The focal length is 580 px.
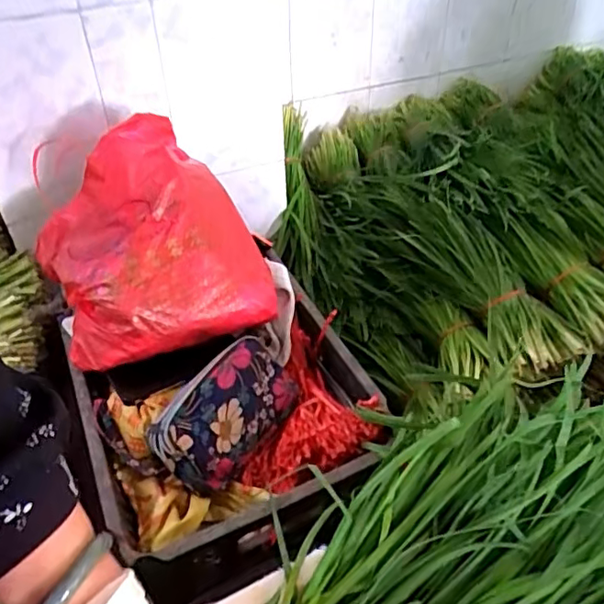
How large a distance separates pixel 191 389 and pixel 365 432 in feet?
0.69

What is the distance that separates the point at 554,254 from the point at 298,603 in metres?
0.81

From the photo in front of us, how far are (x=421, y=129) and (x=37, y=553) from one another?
50.43 inches

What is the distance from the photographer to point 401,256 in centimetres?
107.0

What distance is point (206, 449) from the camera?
65.7cm

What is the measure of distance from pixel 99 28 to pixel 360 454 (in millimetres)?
664

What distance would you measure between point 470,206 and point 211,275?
1.877ft

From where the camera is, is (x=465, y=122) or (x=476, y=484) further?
(x=465, y=122)

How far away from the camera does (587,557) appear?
1.523ft

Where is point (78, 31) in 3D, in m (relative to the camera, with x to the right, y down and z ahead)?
(-0.306, -0.370, 0.788)

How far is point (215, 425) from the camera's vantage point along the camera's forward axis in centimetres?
66.9

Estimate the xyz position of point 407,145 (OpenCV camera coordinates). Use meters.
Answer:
(0.255, -0.380, 1.398)

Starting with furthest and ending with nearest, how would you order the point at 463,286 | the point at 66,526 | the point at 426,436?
the point at 463,286 > the point at 426,436 > the point at 66,526

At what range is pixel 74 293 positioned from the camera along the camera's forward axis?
0.71 meters

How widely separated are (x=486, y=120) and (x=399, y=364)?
0.77 meters

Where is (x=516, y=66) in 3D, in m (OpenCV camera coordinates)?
(0.662, -0.727, 1.776)

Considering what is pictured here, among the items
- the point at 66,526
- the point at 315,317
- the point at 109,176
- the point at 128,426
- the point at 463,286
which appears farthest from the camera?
the point at 463,286

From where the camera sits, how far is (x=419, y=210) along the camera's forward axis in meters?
1.11

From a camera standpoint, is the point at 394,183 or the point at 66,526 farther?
the point at 394,183

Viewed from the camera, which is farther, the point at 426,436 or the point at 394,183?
the point at 394,183

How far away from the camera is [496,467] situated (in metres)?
0.48

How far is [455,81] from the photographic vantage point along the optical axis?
5.182 ft

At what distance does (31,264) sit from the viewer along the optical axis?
97.0 cm
